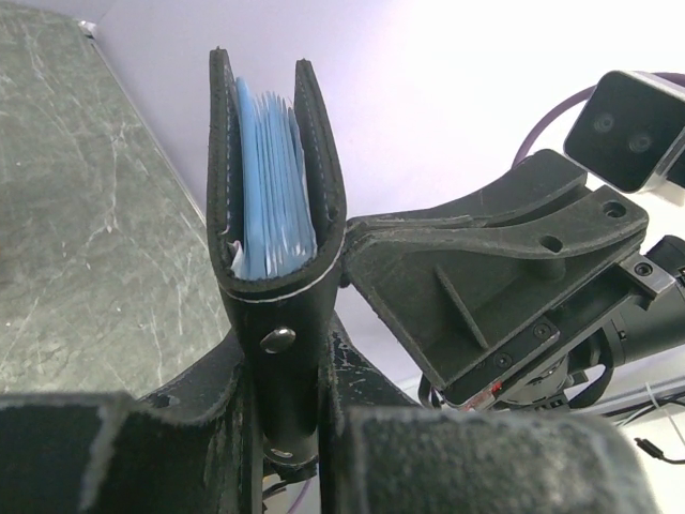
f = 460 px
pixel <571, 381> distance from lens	28.0 centimetres
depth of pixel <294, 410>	10.5 centimetres
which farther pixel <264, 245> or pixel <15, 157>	pixel <15, 157>
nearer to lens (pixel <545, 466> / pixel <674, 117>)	pixel <545, 466>
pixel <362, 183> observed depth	76.9 centimetres
